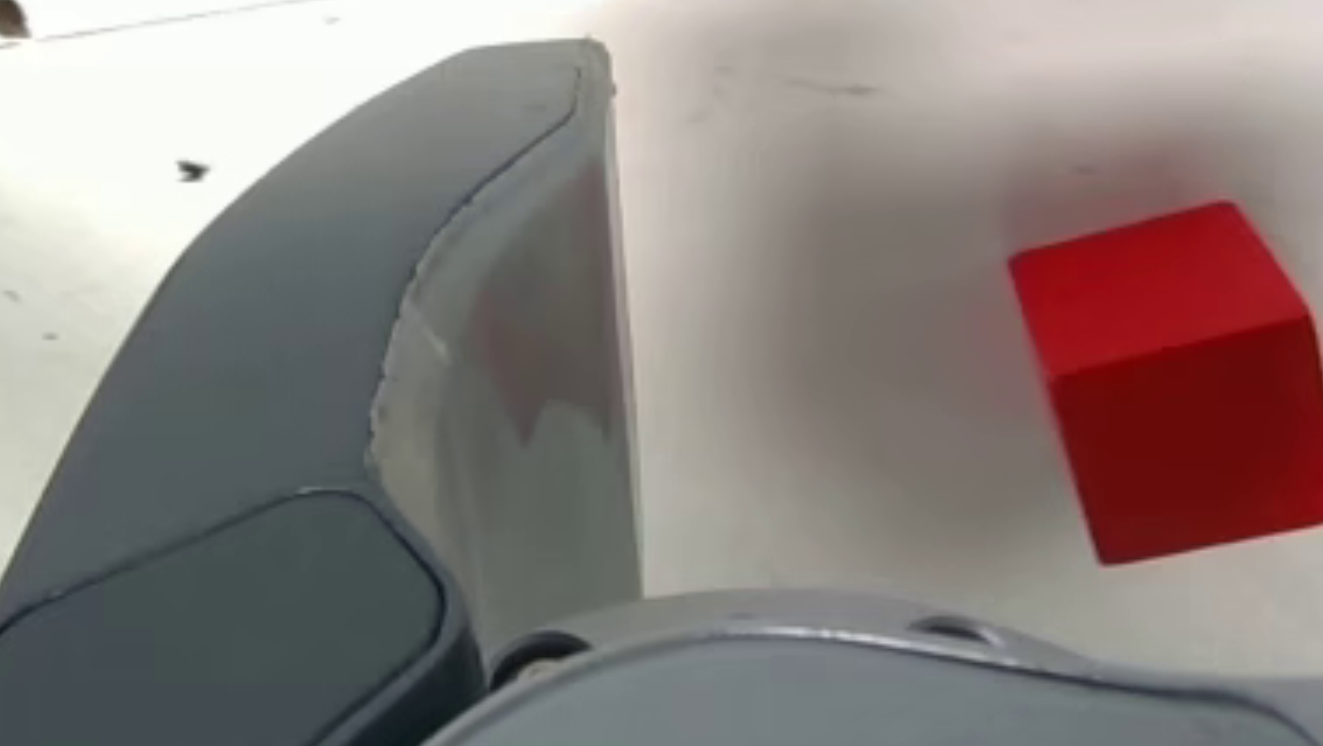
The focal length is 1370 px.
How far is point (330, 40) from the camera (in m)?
0.24
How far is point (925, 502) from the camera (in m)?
0.27
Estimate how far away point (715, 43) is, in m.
0.23
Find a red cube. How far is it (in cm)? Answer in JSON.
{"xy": [1174, 334], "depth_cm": 20.9}
